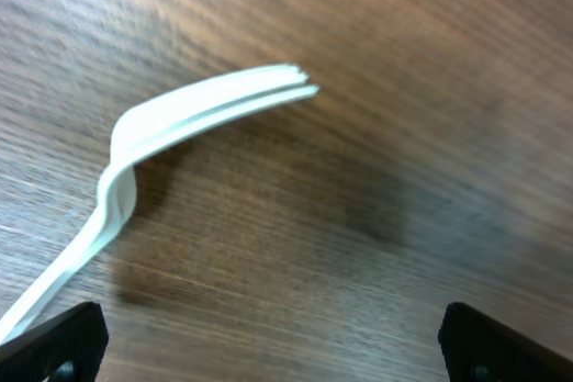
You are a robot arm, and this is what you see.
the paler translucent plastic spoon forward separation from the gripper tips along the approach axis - 1.7cm
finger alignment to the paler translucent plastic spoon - 1.6cm to the left, 5.4cm up
